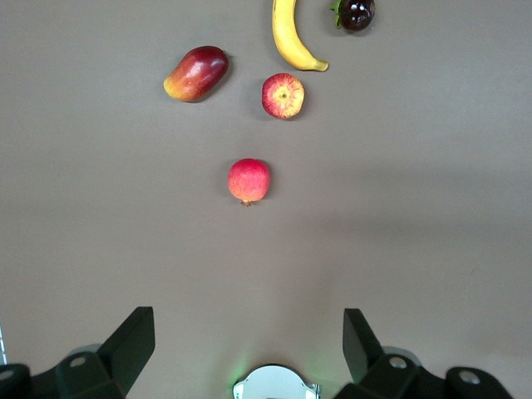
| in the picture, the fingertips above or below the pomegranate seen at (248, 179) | below |
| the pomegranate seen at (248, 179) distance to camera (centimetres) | 56.0 |
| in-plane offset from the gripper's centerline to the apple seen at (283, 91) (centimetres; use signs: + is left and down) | [-3.4, -21.1] |
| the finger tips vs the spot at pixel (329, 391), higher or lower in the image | higher |
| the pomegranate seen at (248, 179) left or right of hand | left |
